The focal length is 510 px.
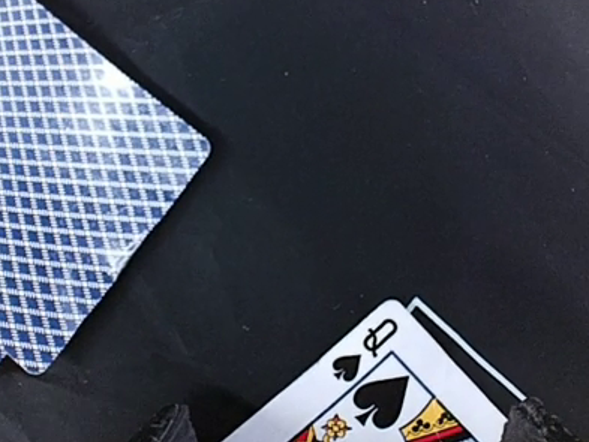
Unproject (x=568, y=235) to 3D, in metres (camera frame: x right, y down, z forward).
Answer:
(0.072, 0.005, 0.122)

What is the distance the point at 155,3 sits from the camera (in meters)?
0.12

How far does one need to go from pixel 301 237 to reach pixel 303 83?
36mm

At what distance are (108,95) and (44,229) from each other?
0.03 metres

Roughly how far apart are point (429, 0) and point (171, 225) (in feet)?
0.29

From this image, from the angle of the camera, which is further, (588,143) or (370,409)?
(588,143)

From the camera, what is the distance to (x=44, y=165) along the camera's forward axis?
10.0 centimetres

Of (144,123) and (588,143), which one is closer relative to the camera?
(144,123)

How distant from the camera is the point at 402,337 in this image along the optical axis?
0.365 ft

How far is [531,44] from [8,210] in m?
0.14

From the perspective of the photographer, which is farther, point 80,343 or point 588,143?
point 588,143

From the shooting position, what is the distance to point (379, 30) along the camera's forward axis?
12.3 cm

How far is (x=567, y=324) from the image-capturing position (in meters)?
0.12

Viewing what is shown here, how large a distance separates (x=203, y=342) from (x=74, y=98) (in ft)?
0.19

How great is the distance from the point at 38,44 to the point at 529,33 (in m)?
0.13

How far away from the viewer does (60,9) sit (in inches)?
4.36

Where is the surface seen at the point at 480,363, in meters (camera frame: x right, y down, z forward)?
(0.043, 0.035, 0.113)

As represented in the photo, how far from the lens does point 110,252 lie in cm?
10.1

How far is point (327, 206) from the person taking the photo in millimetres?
114

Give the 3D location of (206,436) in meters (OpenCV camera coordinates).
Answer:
(-0.019, 0.046, 0.102)

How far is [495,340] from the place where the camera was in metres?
0.12
